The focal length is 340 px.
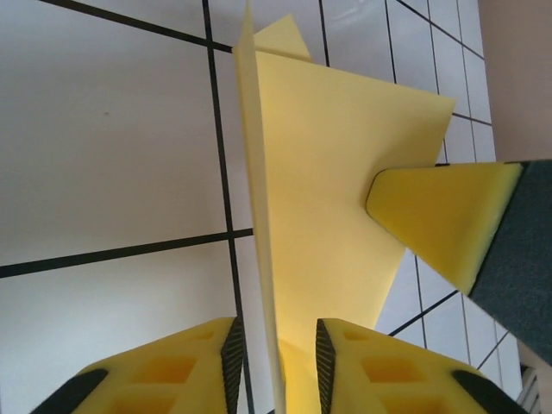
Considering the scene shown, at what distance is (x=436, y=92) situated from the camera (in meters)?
0.377

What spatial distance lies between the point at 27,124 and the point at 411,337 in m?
0.308

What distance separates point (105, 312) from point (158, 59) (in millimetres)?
113

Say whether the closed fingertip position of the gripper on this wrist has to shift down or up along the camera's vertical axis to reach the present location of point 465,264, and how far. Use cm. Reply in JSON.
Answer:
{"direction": "up", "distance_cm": 2.0}

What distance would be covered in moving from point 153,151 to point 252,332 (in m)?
0.105

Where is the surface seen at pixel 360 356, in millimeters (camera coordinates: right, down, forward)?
(18, 30, 69)

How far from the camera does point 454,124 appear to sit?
1.332 ft

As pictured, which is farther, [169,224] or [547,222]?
[169,224]

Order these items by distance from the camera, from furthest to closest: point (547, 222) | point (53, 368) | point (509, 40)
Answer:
1. point (509, 40)
2. point (53, 368)
3. point (547, 222)

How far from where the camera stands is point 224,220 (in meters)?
0.175

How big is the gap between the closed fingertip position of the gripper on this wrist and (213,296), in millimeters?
80

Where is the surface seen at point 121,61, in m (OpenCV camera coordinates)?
(-0.066, -0.063, 0.145)

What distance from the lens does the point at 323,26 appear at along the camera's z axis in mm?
245

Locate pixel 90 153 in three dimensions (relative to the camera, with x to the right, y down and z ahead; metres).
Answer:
(-0.073, -0.022, 0.135)

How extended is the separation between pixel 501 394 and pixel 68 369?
0.443 feet

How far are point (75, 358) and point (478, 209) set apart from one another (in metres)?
0.143

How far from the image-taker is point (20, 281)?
0.116 metres

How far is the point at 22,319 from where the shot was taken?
0.116 meters

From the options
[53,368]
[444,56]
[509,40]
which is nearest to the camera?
[53,368]

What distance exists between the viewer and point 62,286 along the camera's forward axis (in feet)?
0.409

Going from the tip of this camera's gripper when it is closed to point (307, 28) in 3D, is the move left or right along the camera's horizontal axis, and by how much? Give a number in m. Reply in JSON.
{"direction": "right", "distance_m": 0.021}

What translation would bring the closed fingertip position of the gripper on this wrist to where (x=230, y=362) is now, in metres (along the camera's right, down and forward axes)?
(-0.012, 0.003, -0.012)

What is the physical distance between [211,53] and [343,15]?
0.459ft

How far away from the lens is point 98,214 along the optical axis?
5.31 inches

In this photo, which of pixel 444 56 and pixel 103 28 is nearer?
pixel 103 28

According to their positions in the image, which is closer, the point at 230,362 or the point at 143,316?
the point at 230,362

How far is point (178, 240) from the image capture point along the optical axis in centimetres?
15.7
